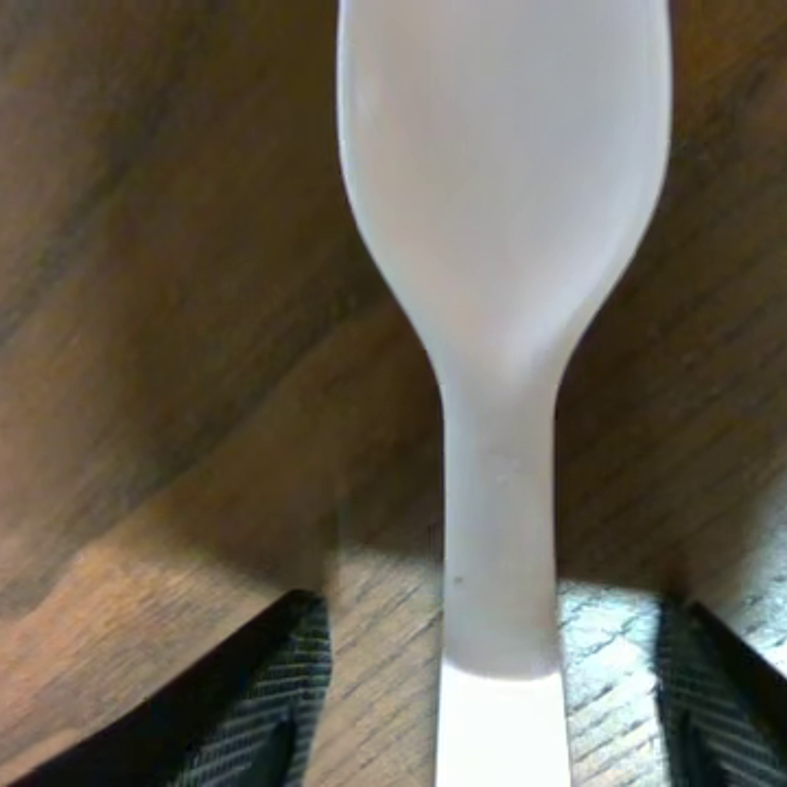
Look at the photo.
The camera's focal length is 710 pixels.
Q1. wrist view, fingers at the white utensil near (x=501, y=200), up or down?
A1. Up.

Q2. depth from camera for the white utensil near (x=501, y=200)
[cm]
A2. ~7.6 cm.

